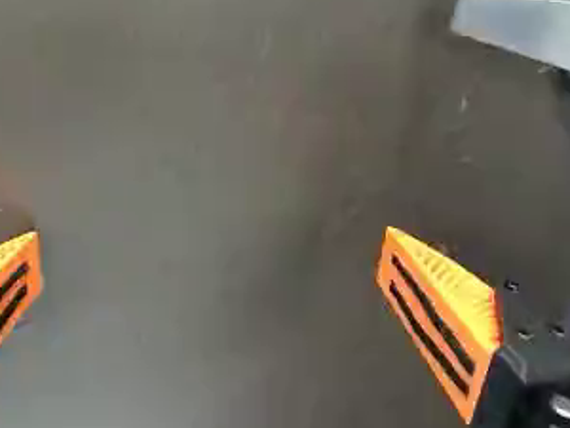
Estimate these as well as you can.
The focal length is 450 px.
Which is farther away in this picture, point (500, 356) or point (23, 113)? -> Point (23, 113) lies farther out.
distance camera point (80, 29) -> 15.8 cm from the camera.
Taking depth into account, what's the distance between point (152, 263) and point (18, 172)? -> Around 7.8 cm.
Let me know the depth of point (420, 16). -> I'd say 20.6 cm.
Measure how far point (257, 126) and point (500, 356) are from each other. -> Around 12.5 cm, point to point.
What distance separates point (152, 263) from the camera? -> 22.3 cm.
